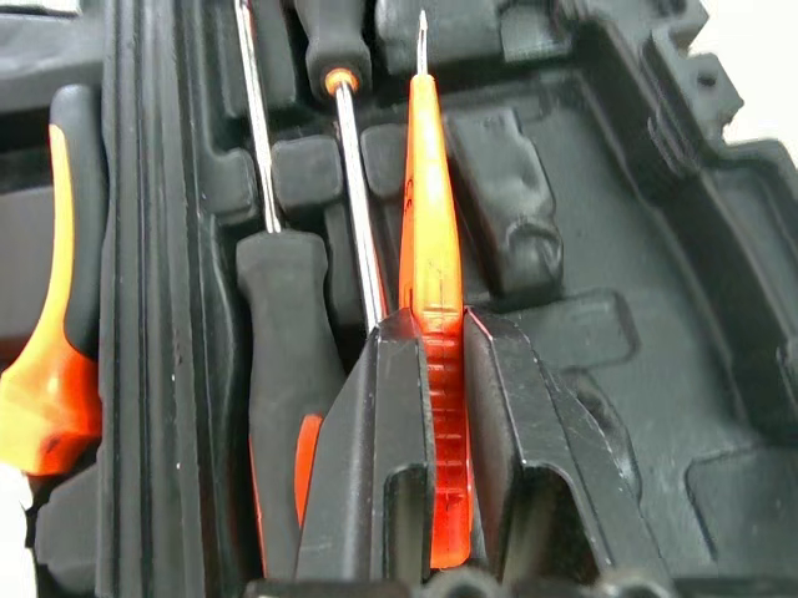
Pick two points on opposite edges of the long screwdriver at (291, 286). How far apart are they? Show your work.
Real size ≈ 1.9 cm
Edges: (242, 290), (322, 285)
Apparent size = √((322 − 242)² + (290 − 285)²) = 80 px
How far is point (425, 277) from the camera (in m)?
0.102
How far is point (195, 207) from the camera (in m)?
0.122
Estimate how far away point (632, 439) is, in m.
0.116
